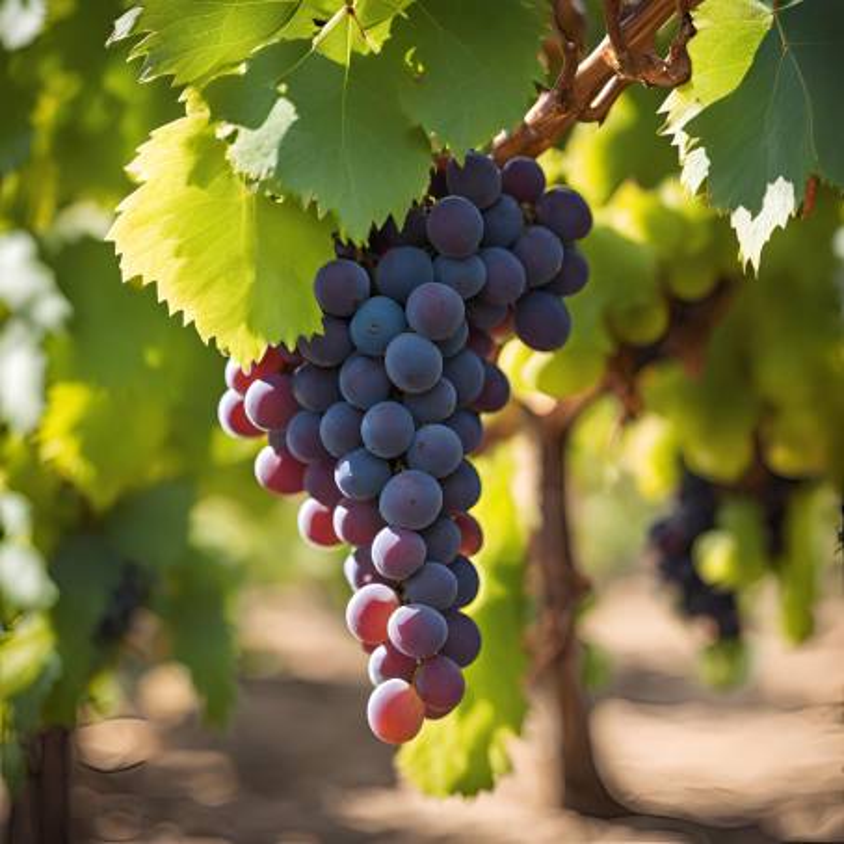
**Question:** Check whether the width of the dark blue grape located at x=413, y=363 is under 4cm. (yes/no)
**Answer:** yes

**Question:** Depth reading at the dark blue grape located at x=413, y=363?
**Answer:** 48.8cm

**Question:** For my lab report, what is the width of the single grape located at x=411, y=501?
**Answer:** 1.7cm

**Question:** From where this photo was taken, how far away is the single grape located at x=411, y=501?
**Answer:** 48.1cm

